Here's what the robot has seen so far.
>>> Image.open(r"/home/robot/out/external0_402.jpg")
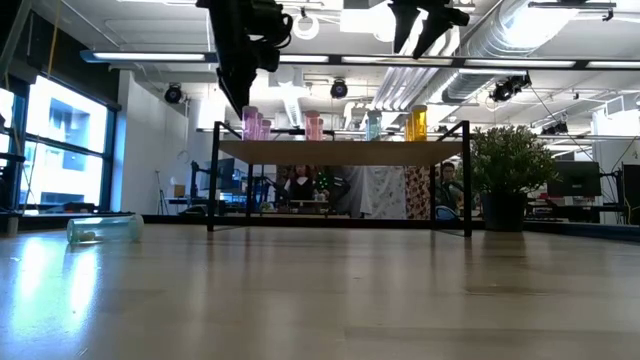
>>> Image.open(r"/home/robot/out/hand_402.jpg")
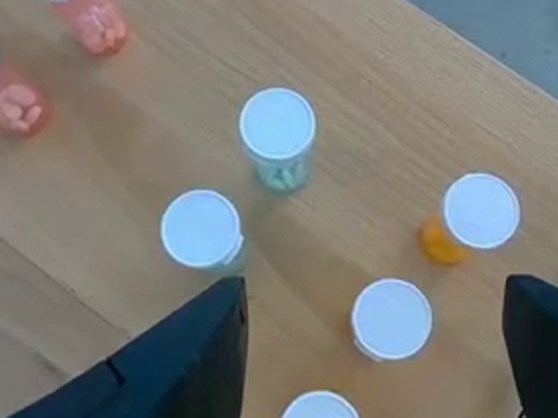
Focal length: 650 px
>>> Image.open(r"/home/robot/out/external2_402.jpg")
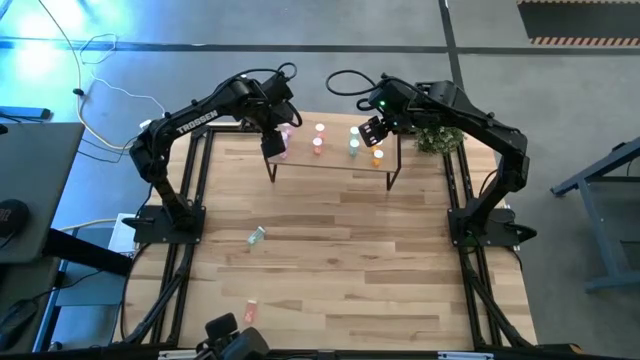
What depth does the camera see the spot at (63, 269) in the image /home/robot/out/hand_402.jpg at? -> around 28.1 cm
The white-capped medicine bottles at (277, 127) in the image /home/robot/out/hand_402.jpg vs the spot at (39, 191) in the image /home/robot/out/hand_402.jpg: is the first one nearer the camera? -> yes
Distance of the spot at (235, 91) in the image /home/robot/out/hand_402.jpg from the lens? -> around 29.2 cm
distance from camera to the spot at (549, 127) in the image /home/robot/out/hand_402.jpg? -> around 28.4 cm
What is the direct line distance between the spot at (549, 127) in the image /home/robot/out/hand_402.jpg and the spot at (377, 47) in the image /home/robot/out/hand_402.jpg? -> around 8.6 cm
